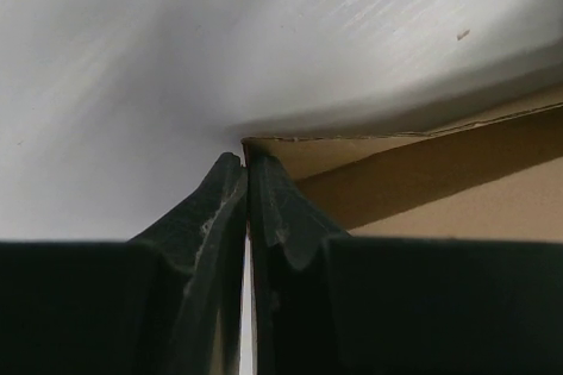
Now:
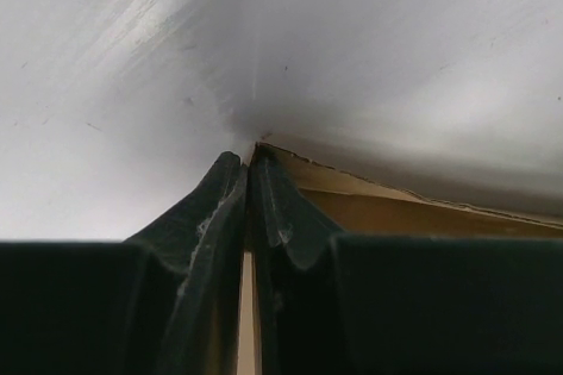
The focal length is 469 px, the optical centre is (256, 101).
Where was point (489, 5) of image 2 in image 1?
out of view
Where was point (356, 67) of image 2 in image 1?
out of view
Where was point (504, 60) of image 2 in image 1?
out of view
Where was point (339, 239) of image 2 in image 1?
on the gripper
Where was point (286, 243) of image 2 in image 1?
on the gripper
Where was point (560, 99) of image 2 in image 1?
out of view
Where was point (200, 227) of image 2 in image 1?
on the gripper
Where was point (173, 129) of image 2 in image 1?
[373, 39]
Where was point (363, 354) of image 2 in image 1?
on the gripper
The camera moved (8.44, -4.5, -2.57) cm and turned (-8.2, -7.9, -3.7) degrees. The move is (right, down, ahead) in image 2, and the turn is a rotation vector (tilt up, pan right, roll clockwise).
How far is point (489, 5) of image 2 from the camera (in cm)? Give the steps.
Same point in image 1: out of view, so can't triangulate
Depth: about 12.6 cm
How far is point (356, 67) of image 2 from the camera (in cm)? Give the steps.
Same point in image 1: out of view, so can't triangulate
Depth: about 14.0 cm
